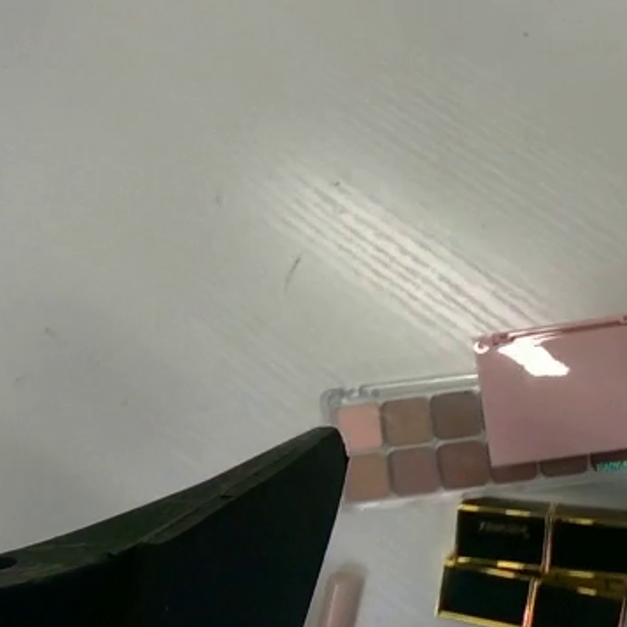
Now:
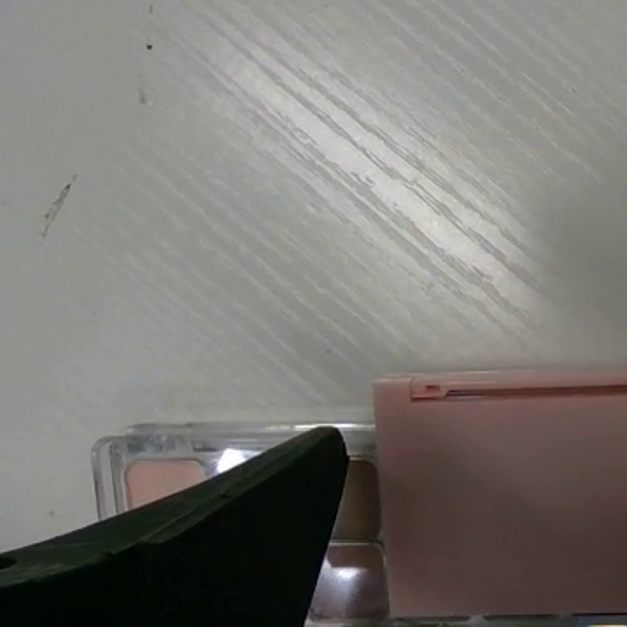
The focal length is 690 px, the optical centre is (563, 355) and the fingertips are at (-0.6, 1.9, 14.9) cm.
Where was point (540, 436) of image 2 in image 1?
[561, 355]
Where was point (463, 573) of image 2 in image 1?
[529, 436]
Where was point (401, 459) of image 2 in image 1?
[491, 380]
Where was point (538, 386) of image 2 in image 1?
[558, 331]
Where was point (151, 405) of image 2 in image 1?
[351, 372]
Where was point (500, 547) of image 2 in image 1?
[547, 419]
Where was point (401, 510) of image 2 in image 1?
[493, 408]
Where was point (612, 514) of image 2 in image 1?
[606, 393]
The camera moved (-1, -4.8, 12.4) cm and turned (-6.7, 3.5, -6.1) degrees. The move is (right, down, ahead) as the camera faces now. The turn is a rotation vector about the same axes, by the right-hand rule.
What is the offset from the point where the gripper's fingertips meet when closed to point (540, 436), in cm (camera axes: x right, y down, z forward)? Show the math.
Same point in image 1: (561, 355)
Lens distortion: small
Without the rotation = (561, 355) rotated by (6.7, -3.5, 6.1) degrees = (523, 272)
Shift in y = 272 − 436 = -164 px
Pixels from centre = 272 − 355 = -83 px
Depth = (focal length × move down − pixels from centre × move ahead) ÷ shift = (690 × (-4.8) − (-83) × 12.4) ÷ (-164) = (-3312 − (-1029.2)) ÷ (-164) = -2282.8 ÷ (-164) = 13.9 cm
Right of the camera = (x − centre x) × depth ÷ focal length = (540 − 563) × 13.9 ÷ 690 = -0.5 cm
Down from the camera = (y − centre y) × depth ÷ focal length = (436 − 355) × 13.9 ÷ 690 = 1.6 cm
From the fingertips = (right, down, depth) − fingertips = (-0.5, 1.6, 13.9) − (-0.6, 1.9, 14.9) = (0.1, -0.3, -1.0) cm
Between the fingers? yes
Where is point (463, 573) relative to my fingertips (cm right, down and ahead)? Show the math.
Same point in image 1: (529, 436)
Lens distortion: small
Without the rotation = (529, 436) rotated by (6.7, -3.5, 6.1) degrees = (483, 349)
Shift in y = 349 − 573 = -224 px
Pixels from centre = 349 − 355 = -6 px
Depth = (focal length × move down − pixels from centre × move ahead) ÷ shift = (690 × (-4.8) − (-6) × 12.4) ÷ (-224) = (-3312 − (-74.4)) ÷ (-224) = -3237.6 ÷ (-224) = 14.5 cm
Right of the camera = (x − centre x) × depth ÷ focal length = (463 − 563) × 14.5 ÷ 690 = -2.1 cm
Down from the camera = (y − centre y) × depth ÷ focal length = (573 − 355) × 14.5 ÷ 690 = 4.6 cm
From the fingertips = (right, down, depth) − fingertips = (-2.1, 4.6, 14.5) − (-0.6, 1.9, 14.9) = (-1.5, 2.7, -0.4) cm
Between the fingers? maybe
